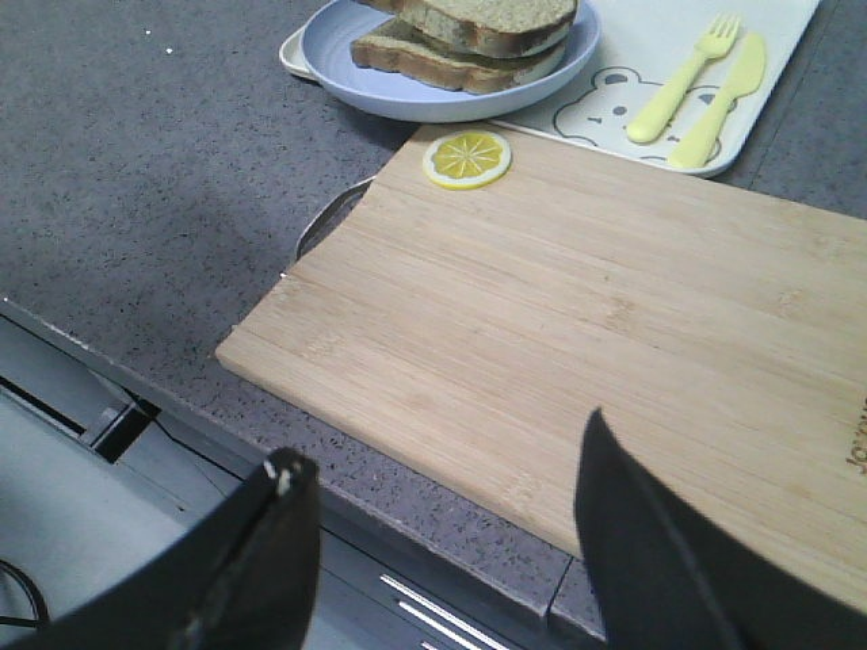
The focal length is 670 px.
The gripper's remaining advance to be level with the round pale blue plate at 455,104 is 35.3 cm.
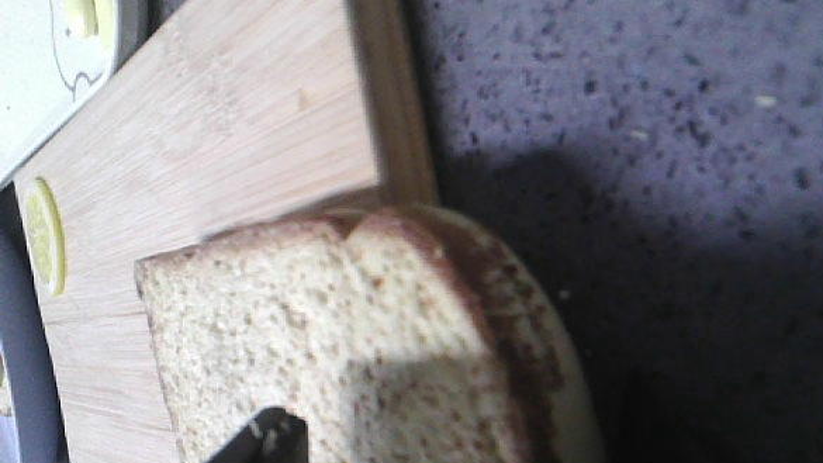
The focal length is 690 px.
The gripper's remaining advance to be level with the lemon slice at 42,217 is 21.7 cm.
